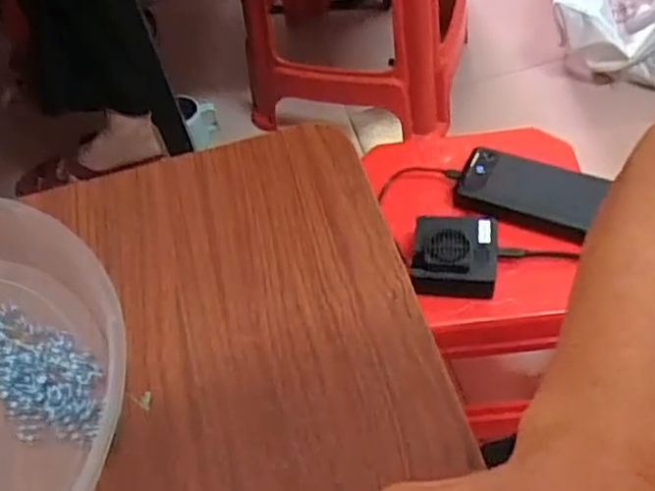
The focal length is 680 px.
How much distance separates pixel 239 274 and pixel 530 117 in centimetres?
97.0

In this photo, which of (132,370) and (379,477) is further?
(132,370)

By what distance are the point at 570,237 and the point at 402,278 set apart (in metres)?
0.363

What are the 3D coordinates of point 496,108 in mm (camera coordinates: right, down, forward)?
(302, -245, 1208)

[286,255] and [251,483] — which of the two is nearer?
[251,483]

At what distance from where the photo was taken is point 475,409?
2.396ft

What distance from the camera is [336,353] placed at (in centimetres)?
31.9

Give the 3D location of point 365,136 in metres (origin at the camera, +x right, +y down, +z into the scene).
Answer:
(0.067, -0.191, 1.184)

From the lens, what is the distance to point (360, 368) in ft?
1.024

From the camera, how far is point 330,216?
36.4 centimetres

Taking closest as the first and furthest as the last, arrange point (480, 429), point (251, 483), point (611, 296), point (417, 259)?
point (611, 296)
point (251, 483)
point (417, 259)
point (480, 429)

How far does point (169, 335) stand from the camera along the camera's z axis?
329 mm

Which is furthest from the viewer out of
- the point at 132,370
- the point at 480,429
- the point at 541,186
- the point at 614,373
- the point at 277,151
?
the point at 480,429

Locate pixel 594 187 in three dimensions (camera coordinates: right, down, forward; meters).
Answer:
(0.259, -0.057, 0.653)

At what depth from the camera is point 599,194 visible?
0.646 m

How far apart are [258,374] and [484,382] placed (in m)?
0.596

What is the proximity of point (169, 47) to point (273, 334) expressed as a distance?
4.200 feet

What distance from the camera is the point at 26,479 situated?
29.6cm

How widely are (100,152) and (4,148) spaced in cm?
45.7

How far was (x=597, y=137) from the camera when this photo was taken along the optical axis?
3.843 feet

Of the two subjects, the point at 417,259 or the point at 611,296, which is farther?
the point at 417,259

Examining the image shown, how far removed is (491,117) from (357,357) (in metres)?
0.978

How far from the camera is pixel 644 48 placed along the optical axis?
1.068 meters
